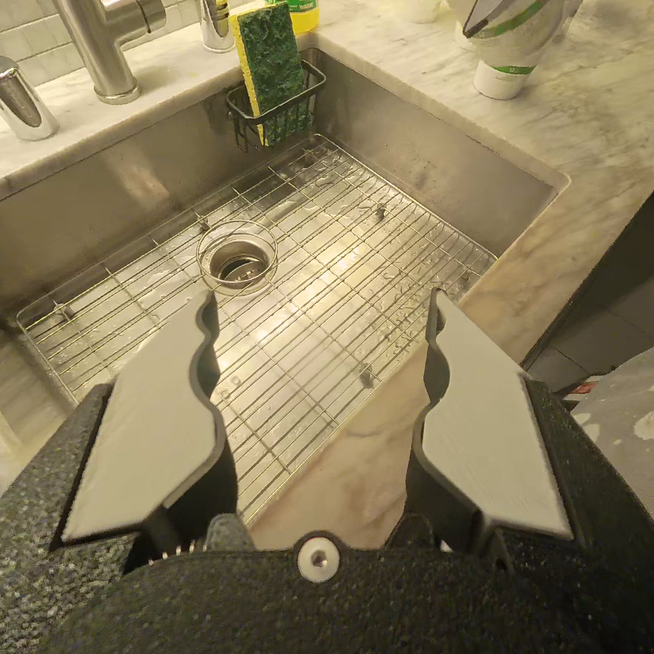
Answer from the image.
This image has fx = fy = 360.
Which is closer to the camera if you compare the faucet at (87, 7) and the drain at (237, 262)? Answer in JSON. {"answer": "faucet"}
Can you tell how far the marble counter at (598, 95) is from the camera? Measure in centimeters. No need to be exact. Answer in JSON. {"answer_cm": 49}
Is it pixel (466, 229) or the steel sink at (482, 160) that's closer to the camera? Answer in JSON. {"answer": "steel sink at (482, 160)"}
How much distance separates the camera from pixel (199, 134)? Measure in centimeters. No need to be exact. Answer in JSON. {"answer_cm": 51}
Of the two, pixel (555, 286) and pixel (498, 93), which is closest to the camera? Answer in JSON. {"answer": "pixel (555, 286)"}
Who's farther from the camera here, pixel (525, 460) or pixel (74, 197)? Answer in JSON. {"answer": "pixel (74, 197)"}
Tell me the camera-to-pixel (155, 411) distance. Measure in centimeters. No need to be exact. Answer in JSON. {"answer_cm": 8}
